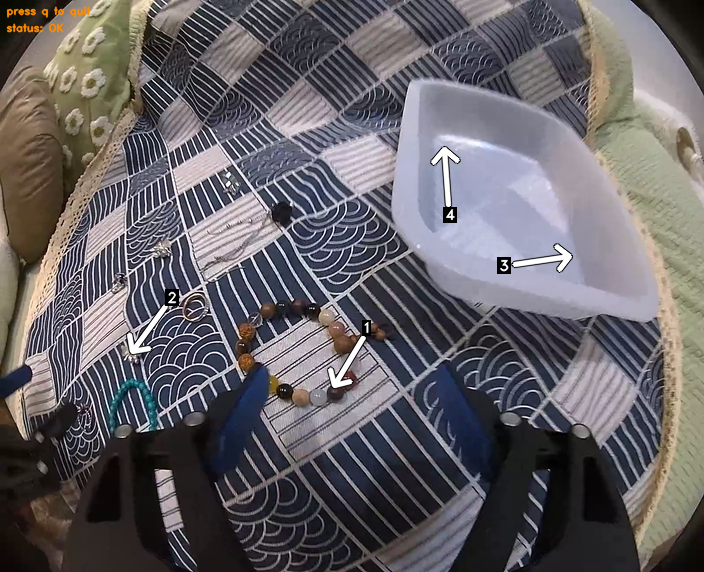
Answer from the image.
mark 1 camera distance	145 mm.
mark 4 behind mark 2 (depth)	110 mm.
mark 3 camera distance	189 mm.
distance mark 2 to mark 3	379 mm.
